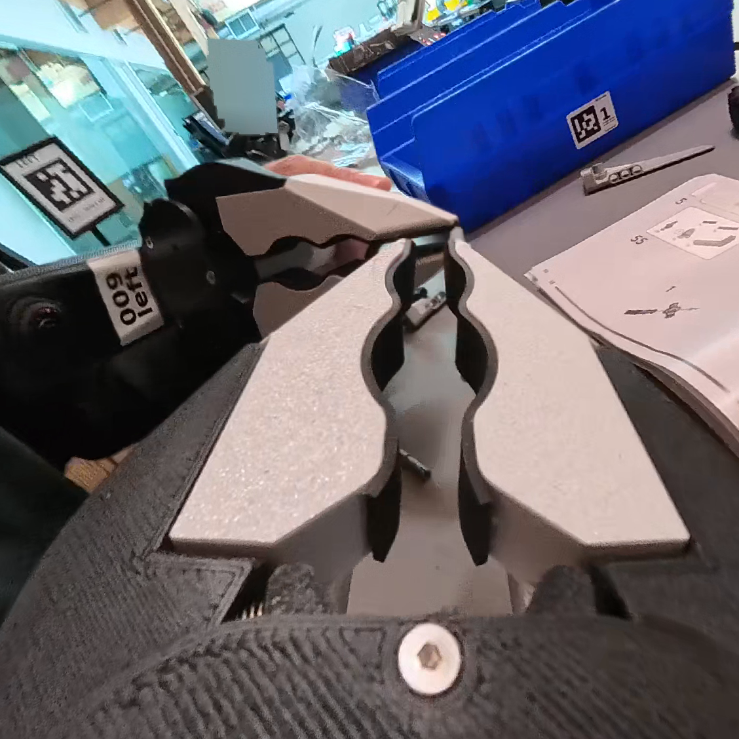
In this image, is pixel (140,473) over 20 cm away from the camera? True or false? False.
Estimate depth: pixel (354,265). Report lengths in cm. 20.8 cm.
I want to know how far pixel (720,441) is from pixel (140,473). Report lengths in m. 0.178 m.
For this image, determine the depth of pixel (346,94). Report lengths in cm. 80.8 cm.
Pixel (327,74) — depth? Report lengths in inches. 30.9 in.
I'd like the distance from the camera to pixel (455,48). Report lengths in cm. 74.2 cm.
